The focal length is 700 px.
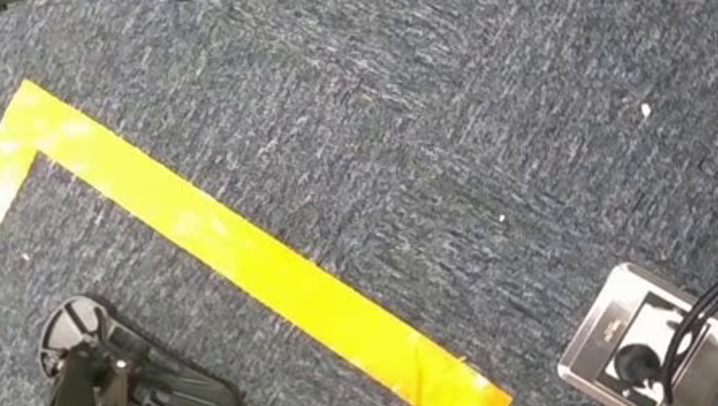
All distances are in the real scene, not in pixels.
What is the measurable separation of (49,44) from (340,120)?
0.314m

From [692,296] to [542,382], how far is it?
0.136m

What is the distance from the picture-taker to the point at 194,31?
654 millimetres

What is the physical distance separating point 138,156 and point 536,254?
0.375 meters

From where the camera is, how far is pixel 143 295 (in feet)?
2.162

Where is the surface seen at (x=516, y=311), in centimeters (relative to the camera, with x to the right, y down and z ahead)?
(12.9, 9.0, 60.1)

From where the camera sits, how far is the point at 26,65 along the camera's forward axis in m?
0.685

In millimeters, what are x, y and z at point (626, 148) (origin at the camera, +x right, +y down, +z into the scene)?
(216, -45, 589)

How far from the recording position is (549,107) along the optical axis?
60.0 centimetres

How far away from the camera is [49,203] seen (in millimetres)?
678

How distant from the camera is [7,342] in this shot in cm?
68.7

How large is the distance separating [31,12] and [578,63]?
531 millimetres

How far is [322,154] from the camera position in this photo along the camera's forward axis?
63.2 cm

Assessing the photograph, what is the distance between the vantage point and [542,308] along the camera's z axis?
59.8 centimetres

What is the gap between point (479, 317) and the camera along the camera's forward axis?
1.987 feet

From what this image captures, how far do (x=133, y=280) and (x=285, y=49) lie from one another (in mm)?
264

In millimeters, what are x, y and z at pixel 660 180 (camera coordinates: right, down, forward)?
(240, -19, 584)

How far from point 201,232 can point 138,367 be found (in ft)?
0.453
